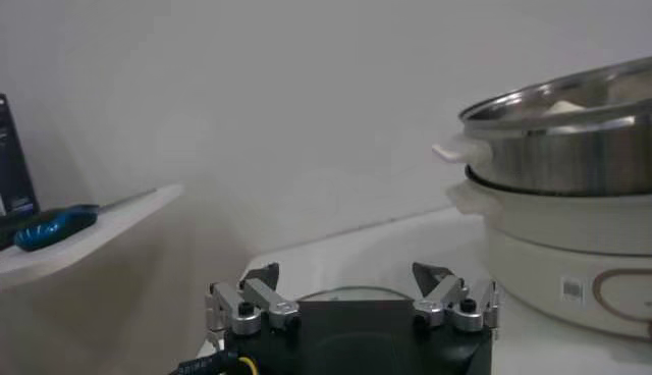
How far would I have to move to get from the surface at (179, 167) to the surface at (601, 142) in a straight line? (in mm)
694
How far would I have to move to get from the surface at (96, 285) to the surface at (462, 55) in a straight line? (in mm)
956
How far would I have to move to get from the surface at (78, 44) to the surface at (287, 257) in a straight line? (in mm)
590
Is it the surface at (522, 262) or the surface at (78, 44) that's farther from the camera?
surface at (78, 44)
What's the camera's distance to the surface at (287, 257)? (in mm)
690
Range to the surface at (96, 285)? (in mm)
796
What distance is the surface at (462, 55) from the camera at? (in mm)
622
